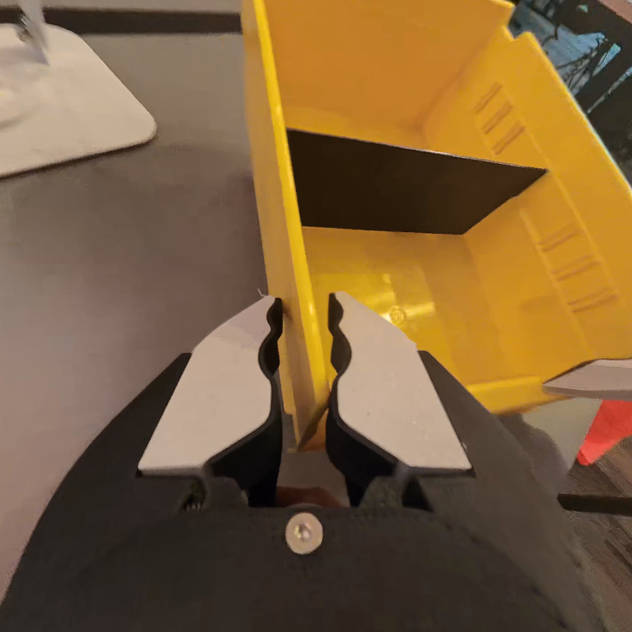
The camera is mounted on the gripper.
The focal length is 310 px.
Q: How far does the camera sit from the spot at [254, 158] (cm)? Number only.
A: 19.3
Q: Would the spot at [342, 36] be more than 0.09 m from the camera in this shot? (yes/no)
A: Yes
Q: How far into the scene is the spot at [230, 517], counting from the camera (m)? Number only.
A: 0.050
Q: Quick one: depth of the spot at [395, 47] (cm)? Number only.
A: 24.3
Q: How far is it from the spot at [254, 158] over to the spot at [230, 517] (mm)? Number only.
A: 197
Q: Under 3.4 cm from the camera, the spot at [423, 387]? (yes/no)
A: No
